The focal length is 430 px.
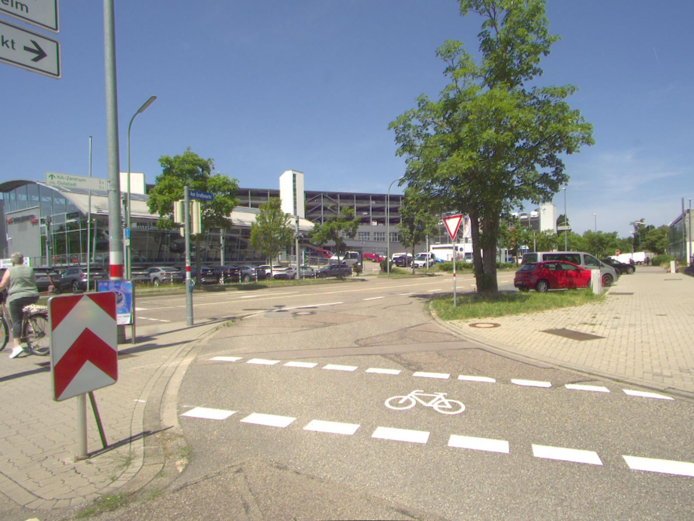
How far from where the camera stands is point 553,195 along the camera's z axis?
16.2 meters

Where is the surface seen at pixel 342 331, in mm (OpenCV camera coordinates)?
(-107, 1603, 9930)

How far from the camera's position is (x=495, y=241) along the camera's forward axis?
50.0ft

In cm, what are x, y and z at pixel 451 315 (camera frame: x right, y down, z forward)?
(302, 152, 1217)

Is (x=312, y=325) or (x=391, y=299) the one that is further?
(x=391, y=299)

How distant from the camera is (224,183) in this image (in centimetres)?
2502

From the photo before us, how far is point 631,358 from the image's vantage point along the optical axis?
6742mm

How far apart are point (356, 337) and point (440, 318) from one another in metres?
3.77

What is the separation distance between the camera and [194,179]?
2465 centimetres

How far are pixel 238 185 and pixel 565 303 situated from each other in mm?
19129

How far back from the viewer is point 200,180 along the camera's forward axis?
89.0ft

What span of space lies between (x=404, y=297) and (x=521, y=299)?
264 inches

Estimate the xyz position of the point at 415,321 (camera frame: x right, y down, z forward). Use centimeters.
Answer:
(194, 163, 1187)

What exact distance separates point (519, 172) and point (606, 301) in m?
5.33

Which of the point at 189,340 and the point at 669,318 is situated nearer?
the point at 189,340

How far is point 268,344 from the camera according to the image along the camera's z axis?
27.7 ft

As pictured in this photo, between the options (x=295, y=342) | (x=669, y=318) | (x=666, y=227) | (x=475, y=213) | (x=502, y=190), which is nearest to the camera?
(x=295, y=342)

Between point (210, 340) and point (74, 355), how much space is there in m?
2.42

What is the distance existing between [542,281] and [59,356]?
17905mm

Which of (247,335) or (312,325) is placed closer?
(247,335)

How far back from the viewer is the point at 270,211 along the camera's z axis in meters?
36.7

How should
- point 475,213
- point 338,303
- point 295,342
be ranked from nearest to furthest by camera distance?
point 295,342 → point 475,213 → point 338,303

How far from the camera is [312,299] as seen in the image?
1928cm
